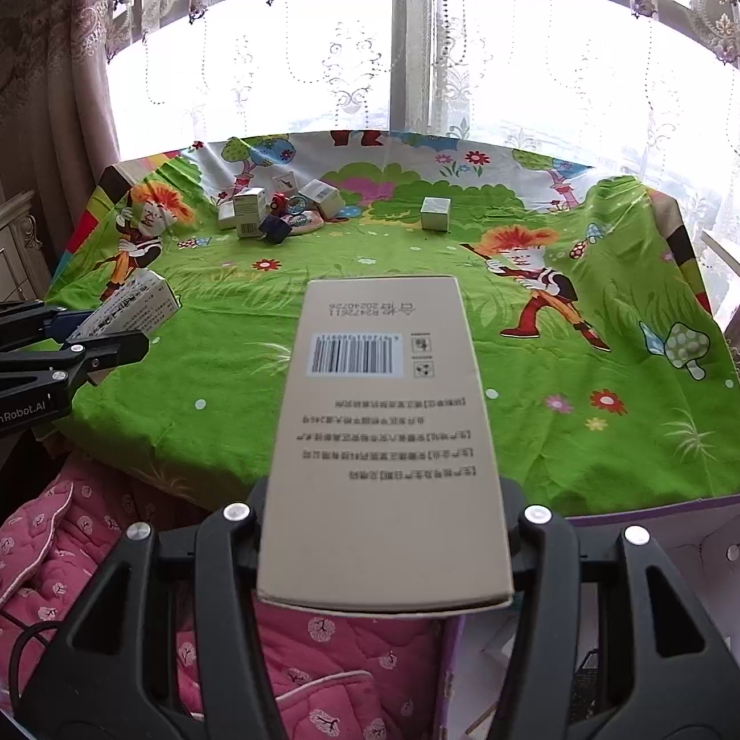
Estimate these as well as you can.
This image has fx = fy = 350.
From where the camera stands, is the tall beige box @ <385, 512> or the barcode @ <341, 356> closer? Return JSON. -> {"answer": "tall beige box"}
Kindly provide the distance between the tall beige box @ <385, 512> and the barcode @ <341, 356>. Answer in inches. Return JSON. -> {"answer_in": 1.7}
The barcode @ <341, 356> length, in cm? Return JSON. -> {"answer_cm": 2.4}
